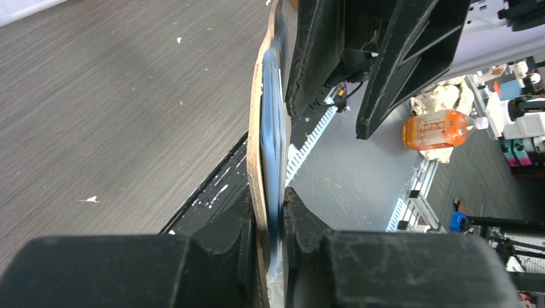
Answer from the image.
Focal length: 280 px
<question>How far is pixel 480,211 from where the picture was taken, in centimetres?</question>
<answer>352.5 cm</answer>
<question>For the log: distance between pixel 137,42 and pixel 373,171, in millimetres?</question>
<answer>608 mm</answer>
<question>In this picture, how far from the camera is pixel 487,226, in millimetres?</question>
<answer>3316 mm</answer>
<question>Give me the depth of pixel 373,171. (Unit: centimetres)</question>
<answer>73.7 cm</answer>
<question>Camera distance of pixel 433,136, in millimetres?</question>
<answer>768 mm</answer>
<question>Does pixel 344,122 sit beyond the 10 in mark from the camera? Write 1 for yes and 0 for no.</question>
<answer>1</answer>
